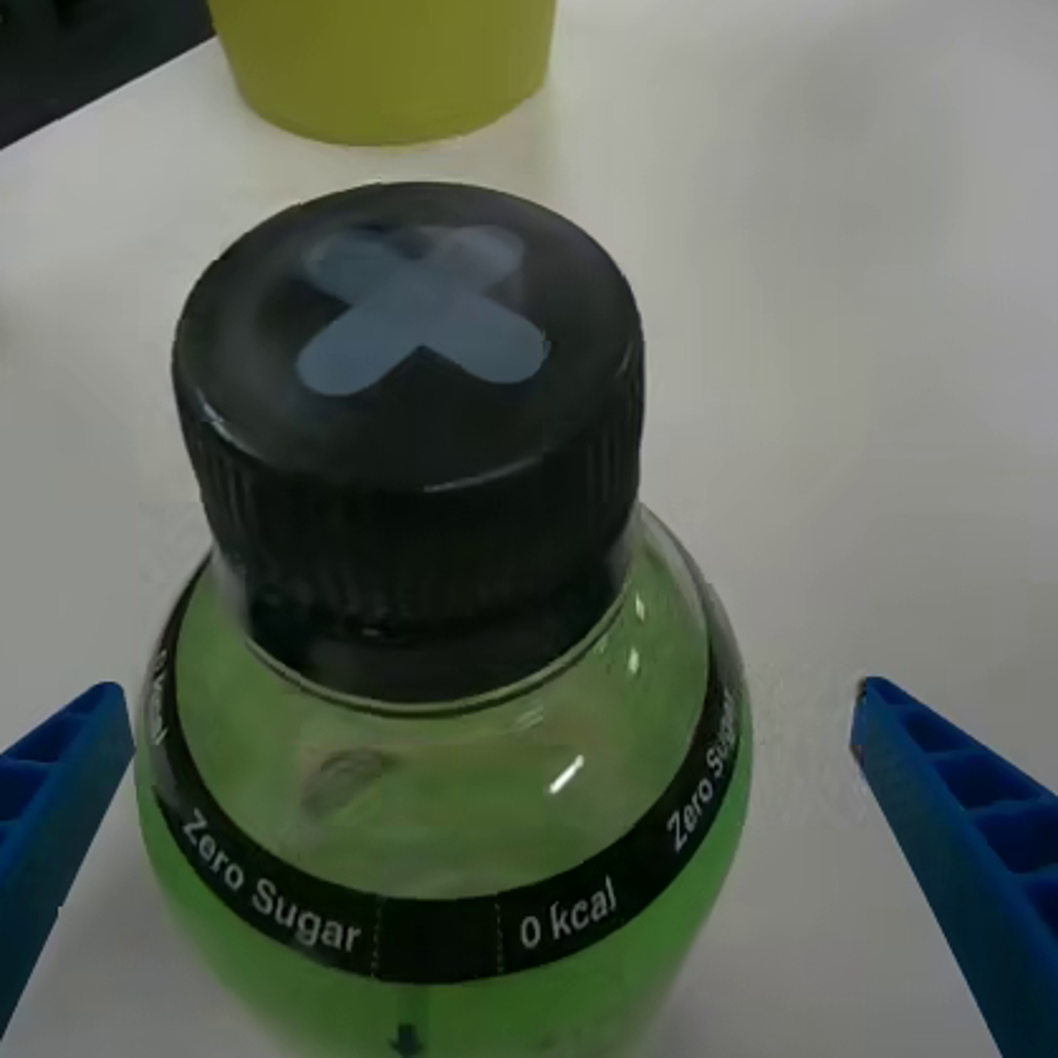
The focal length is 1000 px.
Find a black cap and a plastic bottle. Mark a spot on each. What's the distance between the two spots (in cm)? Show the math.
Black cap: pixel (374, 435), depth ~ 5.6 cm
Plastic bottle: pixel (433, 733), depth ~ 7.5 cm
Offset across the image ~ 2.3 cm
Depth offset = 7.5 - 5.6 = 1.9 cm
Total distance = sqrt(offset across the image**2 + depth offset**2) = sqrt(2.3**2 + 1.9**2) = 3.0 cm
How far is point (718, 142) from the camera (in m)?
0.449
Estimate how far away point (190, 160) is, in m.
0.443
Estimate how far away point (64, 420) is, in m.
0.336
